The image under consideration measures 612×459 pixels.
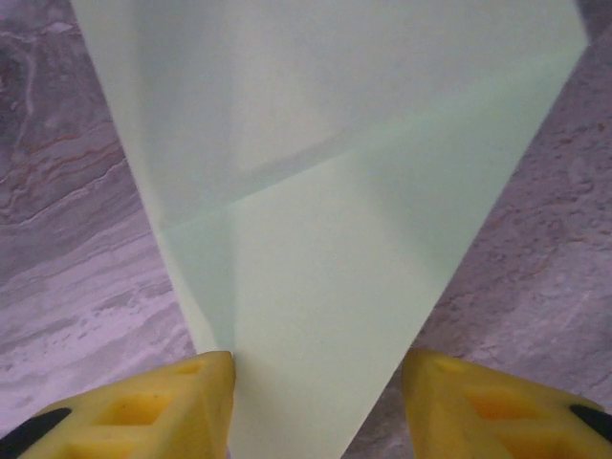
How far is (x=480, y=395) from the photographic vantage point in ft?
0.229

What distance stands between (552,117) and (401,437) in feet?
0.320

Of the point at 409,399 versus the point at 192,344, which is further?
the point at 192,344

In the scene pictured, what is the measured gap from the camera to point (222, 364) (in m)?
0.085

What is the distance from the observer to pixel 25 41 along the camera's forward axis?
0.123 m

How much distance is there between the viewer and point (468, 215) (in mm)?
102

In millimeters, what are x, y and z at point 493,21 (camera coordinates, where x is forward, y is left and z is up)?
(103, -51, 58)

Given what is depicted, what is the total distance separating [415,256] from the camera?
0.103 meters

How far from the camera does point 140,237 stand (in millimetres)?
116

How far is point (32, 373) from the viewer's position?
11.9 centimetres

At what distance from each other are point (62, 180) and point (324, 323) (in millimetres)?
95

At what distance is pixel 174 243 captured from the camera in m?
0.114

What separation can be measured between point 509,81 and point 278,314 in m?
0.091

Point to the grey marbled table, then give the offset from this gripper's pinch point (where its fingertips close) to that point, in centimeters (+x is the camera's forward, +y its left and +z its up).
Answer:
(57, 238), offset (2.6, 8.2, 3.2)

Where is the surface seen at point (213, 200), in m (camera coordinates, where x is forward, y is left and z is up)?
(0.113, 0.029, 0.009)

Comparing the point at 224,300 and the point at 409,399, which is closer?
the point at 409,399
